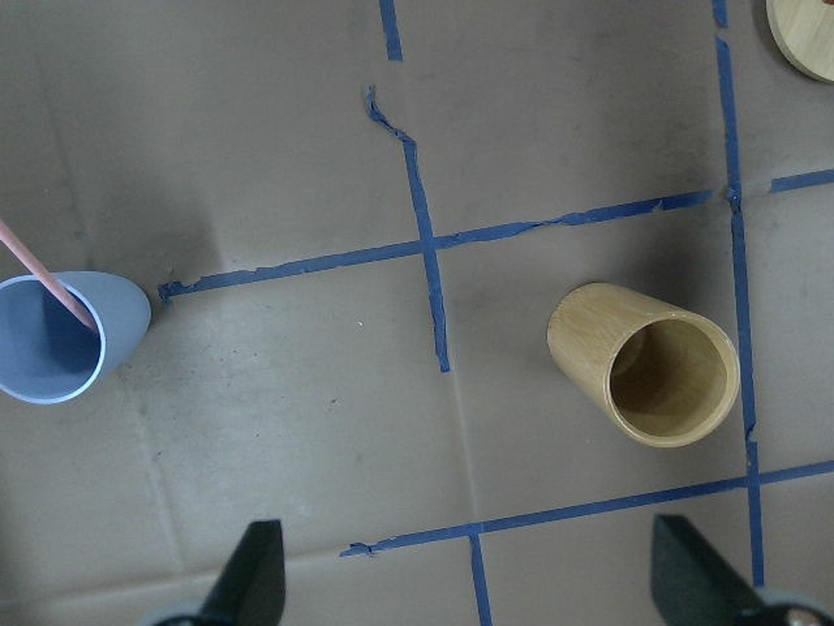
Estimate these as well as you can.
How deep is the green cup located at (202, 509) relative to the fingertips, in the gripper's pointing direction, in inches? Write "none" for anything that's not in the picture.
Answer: none
To center the gripper on the cup located at (59, 339), go left or right? Write "none" for anything that's not in the picture.
Answer: left
